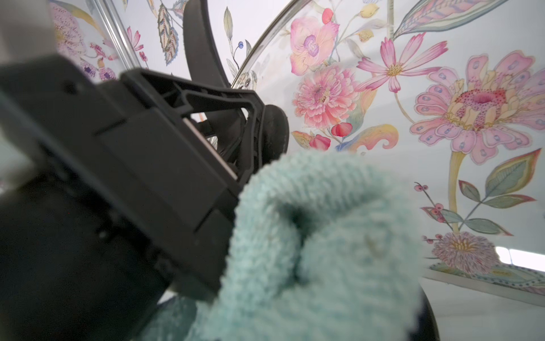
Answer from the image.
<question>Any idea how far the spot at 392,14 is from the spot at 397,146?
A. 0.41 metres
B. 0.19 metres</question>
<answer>B</answer>
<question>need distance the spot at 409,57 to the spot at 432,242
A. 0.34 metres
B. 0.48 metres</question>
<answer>A</answer>
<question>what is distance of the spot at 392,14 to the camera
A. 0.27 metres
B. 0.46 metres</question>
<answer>A</answer>
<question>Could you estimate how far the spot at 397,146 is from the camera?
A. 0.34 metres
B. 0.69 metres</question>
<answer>A</answer>
